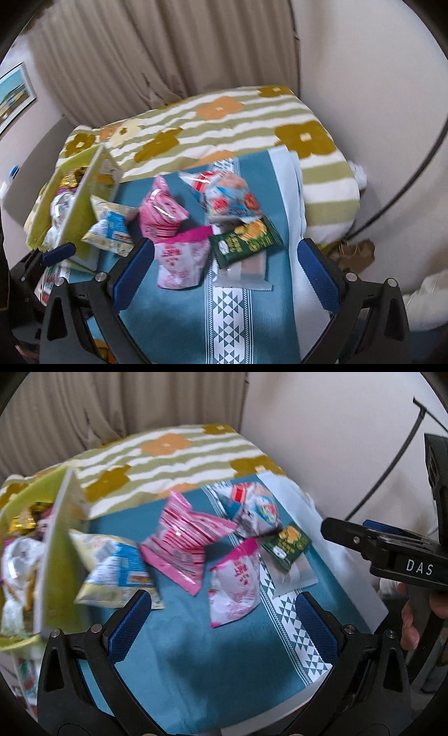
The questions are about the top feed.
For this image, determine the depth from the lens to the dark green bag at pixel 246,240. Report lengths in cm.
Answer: Close to 22.8 cm.
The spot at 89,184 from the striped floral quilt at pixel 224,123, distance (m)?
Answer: They're about 0.683 m apart.
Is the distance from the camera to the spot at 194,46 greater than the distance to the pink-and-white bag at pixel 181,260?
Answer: Yes.
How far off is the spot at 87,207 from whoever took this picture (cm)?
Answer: 27.7 cm, roughly.
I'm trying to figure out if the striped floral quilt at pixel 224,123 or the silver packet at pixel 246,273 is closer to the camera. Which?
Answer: Should be the silver packet.
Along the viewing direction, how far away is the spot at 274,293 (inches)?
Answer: Estimated at 8.2 in.
